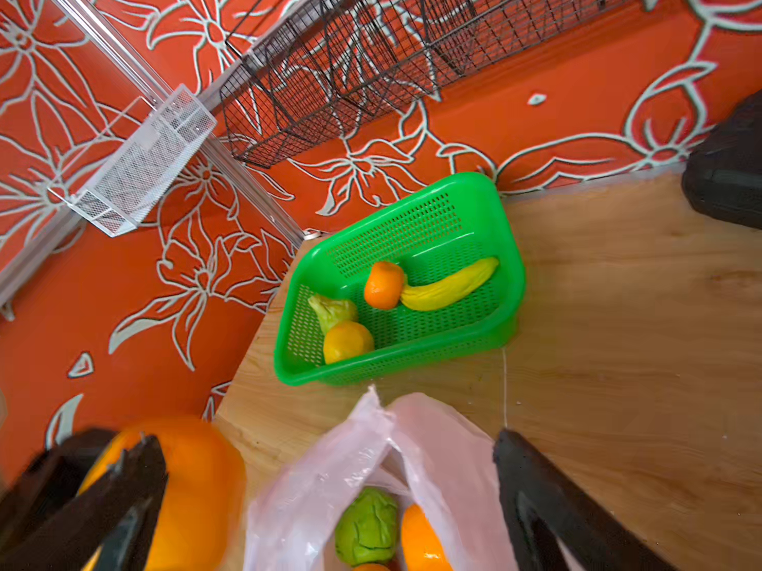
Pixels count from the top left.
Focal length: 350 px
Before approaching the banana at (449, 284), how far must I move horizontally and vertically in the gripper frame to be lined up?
right: 6.8 inches and down: 6.7 inches
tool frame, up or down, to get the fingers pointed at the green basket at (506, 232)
down
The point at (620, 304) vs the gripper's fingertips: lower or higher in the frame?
higher
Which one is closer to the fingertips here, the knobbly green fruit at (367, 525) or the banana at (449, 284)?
the knobbly green fruit
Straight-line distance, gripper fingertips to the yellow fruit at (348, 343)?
16.0 inches
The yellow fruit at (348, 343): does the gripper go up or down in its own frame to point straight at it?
down
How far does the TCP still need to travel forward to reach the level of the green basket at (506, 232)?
12.2 inches
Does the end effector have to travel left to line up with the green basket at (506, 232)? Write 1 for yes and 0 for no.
0
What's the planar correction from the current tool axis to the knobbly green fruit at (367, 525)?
right: 1.6 inches and down: 11.9 inches
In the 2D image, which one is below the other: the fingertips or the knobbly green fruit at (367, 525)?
the knobbly green fruit at (367, 525)
